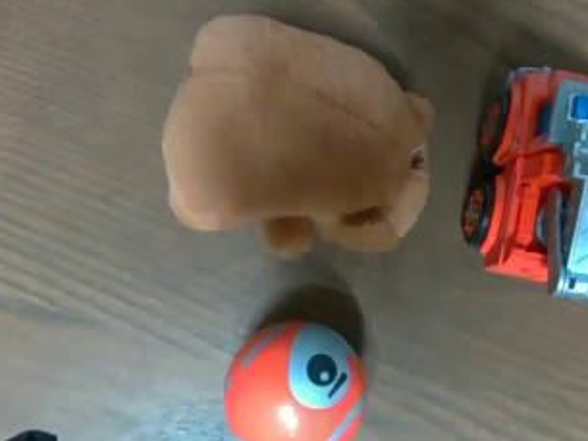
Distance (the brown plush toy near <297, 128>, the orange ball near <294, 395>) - 10 centimeters
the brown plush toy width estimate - 10 centimeters
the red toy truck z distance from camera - 24 centimeters
